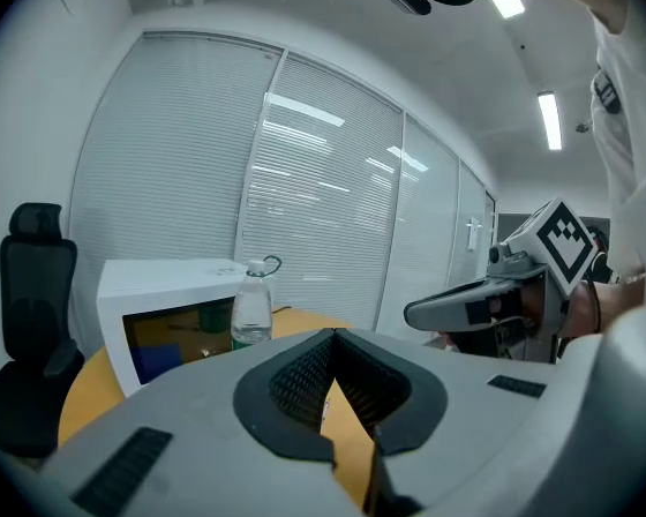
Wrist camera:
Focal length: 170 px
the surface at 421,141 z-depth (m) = 1.350
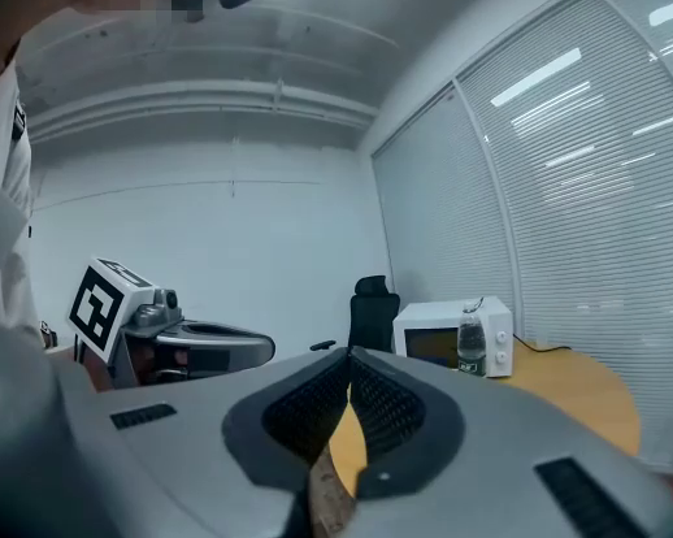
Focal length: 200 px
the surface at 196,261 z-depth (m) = 1.411
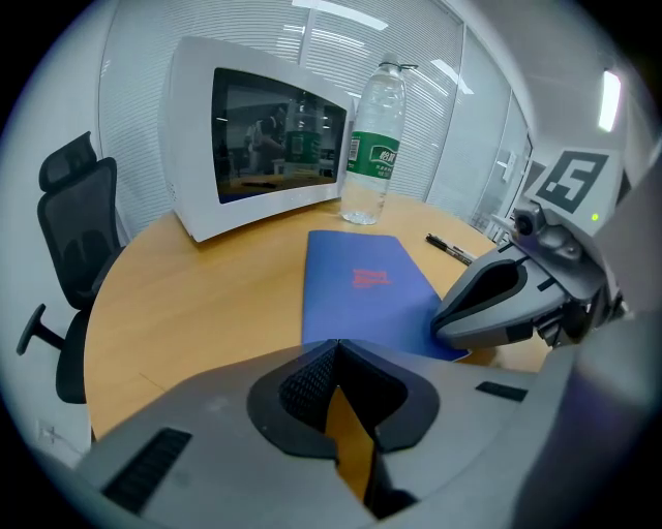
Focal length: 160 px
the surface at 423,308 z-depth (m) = 0.150
